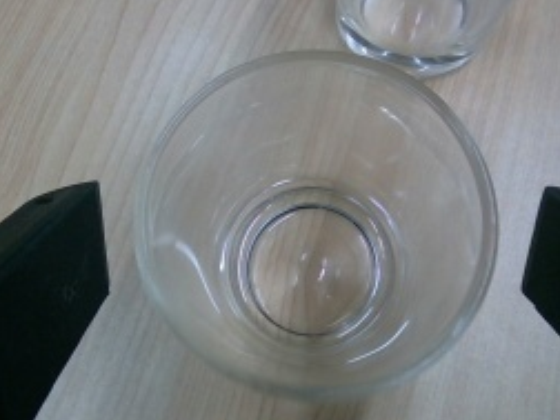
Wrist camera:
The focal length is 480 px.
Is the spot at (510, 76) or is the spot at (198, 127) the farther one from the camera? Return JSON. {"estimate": "spot at (510, 76)"}
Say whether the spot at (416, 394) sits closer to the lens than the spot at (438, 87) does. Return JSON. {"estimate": true}
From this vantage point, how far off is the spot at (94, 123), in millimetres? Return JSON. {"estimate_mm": 201}
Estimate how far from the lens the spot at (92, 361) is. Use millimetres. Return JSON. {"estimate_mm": 175}
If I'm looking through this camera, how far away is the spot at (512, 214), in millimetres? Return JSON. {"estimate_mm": 179}
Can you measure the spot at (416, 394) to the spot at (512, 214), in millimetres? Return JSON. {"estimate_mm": 74}
